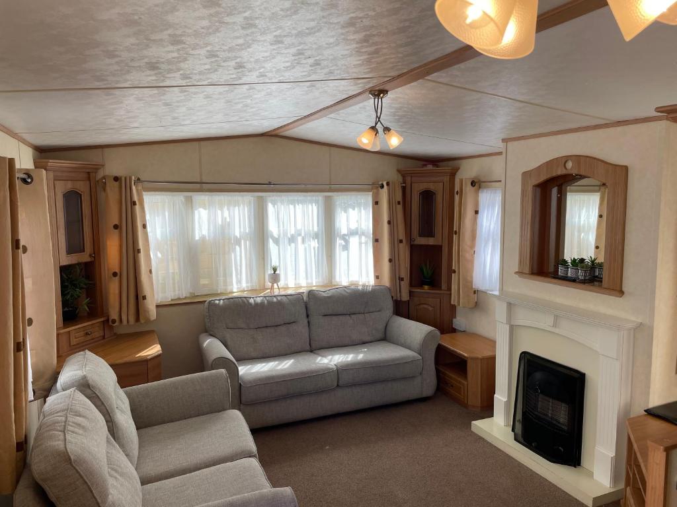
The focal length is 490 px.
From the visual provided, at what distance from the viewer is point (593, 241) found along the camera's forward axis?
10.6 ft

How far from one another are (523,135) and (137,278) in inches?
134

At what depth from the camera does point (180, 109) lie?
306 centimetres

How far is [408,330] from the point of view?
184 inches

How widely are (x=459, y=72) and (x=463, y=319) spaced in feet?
10.8

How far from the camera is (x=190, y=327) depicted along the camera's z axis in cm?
475

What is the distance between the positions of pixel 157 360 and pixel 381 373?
1.86 metres

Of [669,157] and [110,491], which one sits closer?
[110,491]

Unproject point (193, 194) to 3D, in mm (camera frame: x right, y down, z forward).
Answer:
(-1392, -567, 4711)

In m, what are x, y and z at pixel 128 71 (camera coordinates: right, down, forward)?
(-0.87, -0.76, 2.04)

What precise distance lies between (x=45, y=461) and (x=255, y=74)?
1822 mm

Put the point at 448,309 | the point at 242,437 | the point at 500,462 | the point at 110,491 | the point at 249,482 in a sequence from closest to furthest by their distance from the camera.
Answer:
1. the point at 110,491
2. the point at 249,482
3. the point at 242,437
4. the point at 500,462
5. the point at 448,309

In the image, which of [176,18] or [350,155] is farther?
[350,155]

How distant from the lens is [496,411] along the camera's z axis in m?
3.93

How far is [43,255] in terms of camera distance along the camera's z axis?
309 cm

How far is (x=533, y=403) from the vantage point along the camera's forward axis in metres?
3.52

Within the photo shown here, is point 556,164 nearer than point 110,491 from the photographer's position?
No

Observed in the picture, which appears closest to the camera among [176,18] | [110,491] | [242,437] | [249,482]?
[176,18]

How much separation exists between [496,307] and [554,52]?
230cm

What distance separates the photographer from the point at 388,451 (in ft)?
11.8

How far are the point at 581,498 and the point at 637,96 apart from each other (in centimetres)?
233

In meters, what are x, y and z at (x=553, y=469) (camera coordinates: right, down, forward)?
(1.41, 1.42, 3.22)

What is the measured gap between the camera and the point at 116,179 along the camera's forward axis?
427cm
